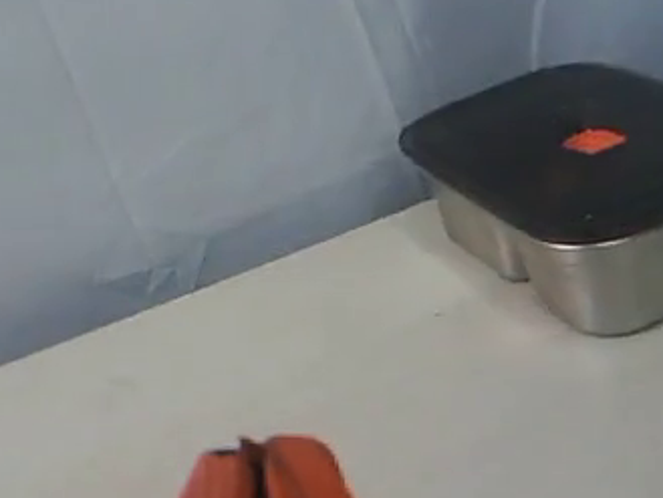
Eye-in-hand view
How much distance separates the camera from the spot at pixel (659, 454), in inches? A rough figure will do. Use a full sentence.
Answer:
From where the picture was taken, the spot at pixel (659, 454) is about 18 in away.
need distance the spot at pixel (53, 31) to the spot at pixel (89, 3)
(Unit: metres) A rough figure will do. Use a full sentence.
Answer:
Going straight from the spot at pixel (53, 31) to the spot at pixel (89, 3) covers 0.03 m.
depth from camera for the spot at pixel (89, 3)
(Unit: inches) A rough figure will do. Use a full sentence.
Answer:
The camera sees the spot at pixel (89, 3) at a depth of 27 in.
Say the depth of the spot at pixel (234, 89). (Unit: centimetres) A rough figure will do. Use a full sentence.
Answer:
From where the picture was taken, the spot at pixel (234, 89) is about 73 cm away.
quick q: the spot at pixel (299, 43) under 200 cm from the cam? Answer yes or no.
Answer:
yes
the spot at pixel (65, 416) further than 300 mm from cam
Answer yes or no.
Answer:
yes
